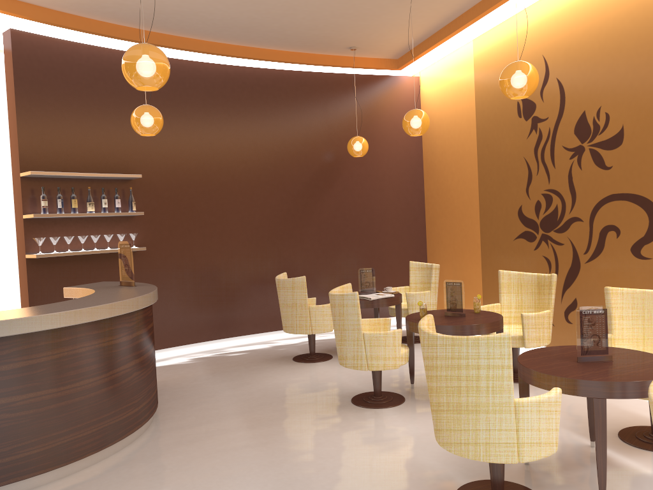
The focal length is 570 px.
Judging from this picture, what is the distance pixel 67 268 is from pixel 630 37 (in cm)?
614

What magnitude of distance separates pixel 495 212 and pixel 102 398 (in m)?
5.05

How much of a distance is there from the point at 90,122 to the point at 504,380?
567cm

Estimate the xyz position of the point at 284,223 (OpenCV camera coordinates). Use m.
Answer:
(-0.60, -0.30, 8.06)

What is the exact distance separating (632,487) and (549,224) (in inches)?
133

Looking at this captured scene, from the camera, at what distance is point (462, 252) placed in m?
7.87

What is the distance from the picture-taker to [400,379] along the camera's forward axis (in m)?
5.62

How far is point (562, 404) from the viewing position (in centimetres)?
468

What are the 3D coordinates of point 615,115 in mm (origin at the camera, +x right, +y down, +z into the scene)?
(2654, -1191, 5189)

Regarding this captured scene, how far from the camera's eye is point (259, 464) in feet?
12.4

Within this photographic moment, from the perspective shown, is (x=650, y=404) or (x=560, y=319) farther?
(x=560, y=319)

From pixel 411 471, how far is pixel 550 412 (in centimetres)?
111

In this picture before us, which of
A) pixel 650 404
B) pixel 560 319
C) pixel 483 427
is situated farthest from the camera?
pixel 560 319

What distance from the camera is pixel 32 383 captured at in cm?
355

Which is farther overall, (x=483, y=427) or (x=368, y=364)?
(x=368, y=364)

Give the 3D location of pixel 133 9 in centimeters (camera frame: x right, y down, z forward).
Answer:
(-209, -255, 613)

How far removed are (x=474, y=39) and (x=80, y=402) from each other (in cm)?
622

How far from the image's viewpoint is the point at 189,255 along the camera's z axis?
7.38 meters

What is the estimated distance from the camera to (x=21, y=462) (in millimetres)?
3497

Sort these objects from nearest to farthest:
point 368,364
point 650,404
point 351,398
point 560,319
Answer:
point 650,404
point 368,364
point 351,398
point 560,319

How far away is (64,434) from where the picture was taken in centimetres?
369

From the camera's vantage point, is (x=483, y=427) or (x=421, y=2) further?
(x=421, y=2)

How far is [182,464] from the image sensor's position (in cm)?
383
